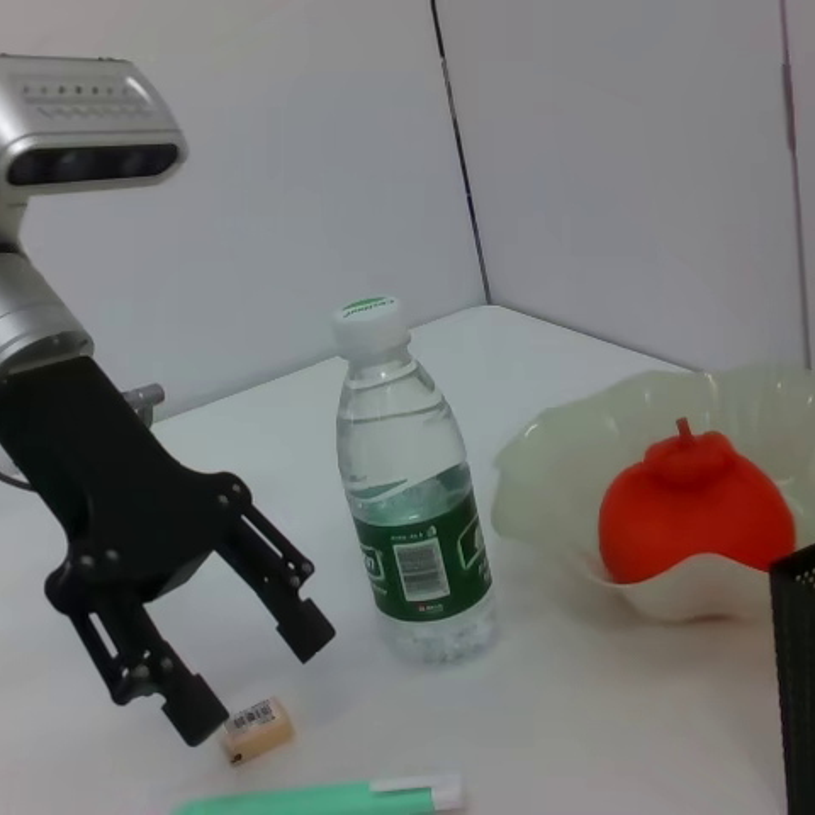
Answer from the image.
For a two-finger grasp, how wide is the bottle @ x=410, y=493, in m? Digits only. 0.059
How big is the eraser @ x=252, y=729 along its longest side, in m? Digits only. 0.032
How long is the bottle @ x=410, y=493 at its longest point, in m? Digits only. 0.180
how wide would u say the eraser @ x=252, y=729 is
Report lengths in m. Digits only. 0.021
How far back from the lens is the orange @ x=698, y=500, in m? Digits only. 0.476
